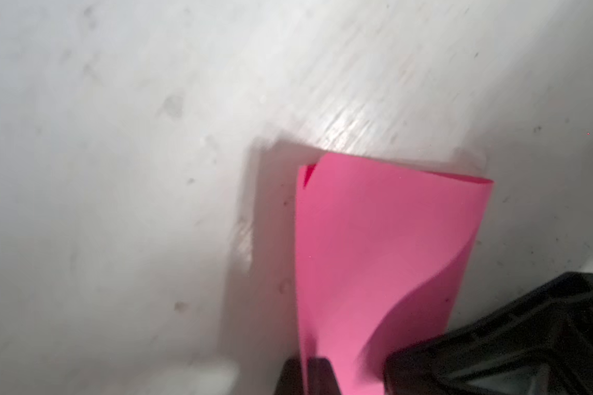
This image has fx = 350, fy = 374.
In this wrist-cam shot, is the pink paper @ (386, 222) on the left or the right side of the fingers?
right
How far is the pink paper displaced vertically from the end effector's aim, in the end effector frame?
up: 35 millimetres
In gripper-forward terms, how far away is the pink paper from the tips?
around 16 millimetres
